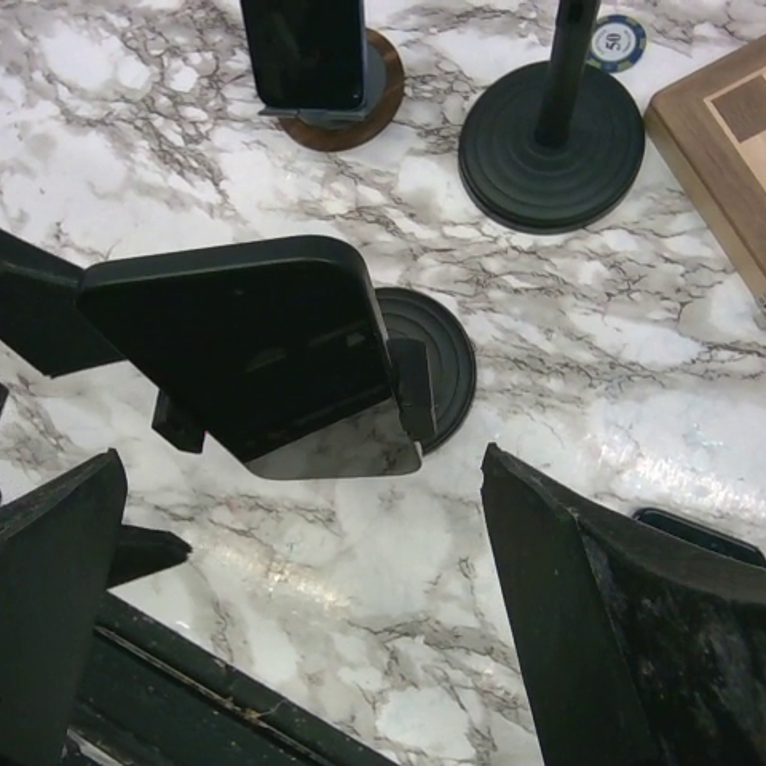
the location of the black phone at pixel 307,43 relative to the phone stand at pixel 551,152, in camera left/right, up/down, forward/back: 15.0 cm left, 5.4 cm up and 2.5 cm back
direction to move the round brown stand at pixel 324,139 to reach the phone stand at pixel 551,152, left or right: right
